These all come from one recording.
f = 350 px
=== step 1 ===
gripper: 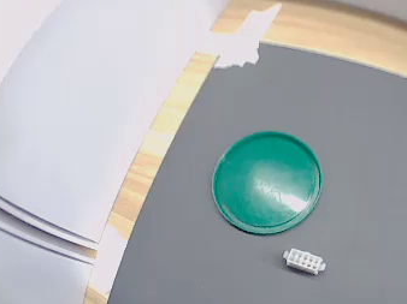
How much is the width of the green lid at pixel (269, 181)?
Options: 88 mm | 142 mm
88 mm
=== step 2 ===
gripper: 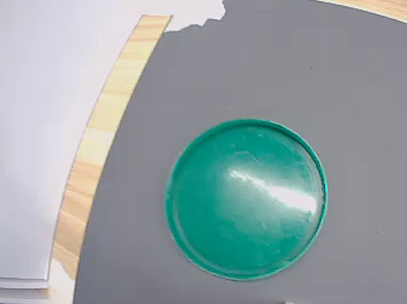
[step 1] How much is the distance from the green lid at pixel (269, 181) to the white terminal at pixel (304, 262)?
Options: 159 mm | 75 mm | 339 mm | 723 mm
75 mm
